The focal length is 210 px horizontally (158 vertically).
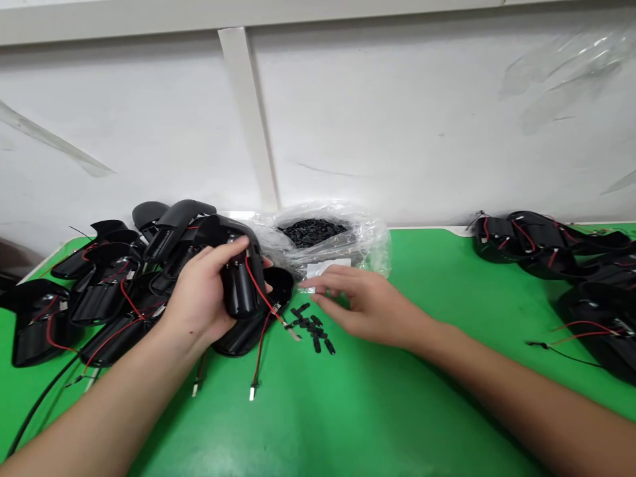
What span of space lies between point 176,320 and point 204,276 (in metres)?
0.049

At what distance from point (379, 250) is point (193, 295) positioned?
26.6 centimetres

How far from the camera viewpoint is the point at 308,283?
0.813ft

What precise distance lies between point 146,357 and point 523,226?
0.566 metres

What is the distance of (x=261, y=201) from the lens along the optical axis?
1.154ft

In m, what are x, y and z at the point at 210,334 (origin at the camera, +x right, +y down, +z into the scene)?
(-0.097, 0.116, 0.180)

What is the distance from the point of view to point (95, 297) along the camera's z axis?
0.242 metres

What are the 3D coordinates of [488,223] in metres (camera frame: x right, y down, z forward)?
(0.299, -0.036, 0.401)

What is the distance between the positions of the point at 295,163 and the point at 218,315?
0.283 m

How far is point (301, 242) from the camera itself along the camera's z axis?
1.131 feet

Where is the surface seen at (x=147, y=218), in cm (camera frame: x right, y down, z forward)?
(-26.0, -4.1, 29.5)

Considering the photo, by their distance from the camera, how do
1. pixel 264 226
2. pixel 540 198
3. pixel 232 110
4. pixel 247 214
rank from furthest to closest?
1. pixel 540 198
2. pixel 247 214
3. pixel 264 226
4. pixel 232 110

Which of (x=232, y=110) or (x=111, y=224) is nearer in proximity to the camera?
(x=232, y=110)

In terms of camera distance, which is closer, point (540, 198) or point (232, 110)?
point (232, 110)

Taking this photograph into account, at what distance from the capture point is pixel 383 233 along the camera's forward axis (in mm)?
344

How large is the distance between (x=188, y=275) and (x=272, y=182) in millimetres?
227

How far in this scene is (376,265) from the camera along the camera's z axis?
1.081ft

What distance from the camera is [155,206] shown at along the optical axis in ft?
1.007

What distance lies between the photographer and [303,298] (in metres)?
0.294

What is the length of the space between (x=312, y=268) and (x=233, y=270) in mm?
127

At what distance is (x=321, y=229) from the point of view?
385 millimetres

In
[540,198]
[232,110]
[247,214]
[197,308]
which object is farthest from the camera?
[540,198]
